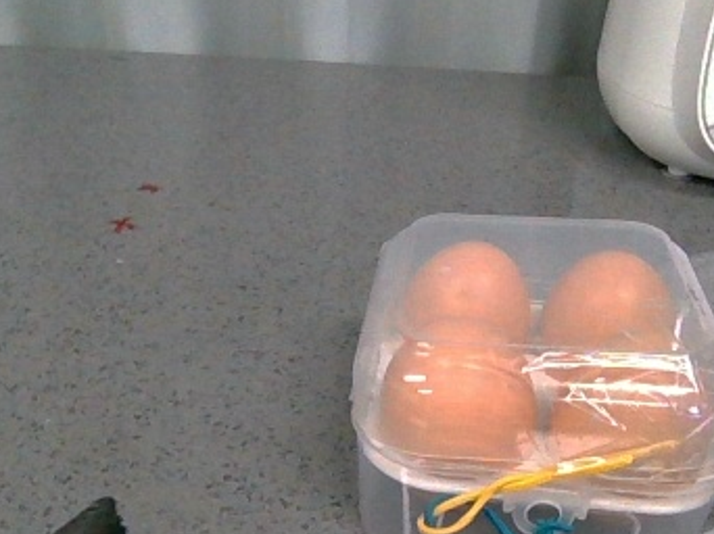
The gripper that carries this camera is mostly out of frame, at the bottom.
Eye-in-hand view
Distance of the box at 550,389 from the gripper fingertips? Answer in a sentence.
Measured at the fingertips, my distance to the box at 550,389 is 112 mm.
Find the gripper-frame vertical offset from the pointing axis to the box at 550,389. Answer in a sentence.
The TCP, moving up or down in the tool frame to center on the box at 550,389, needs to go 42 mm down.
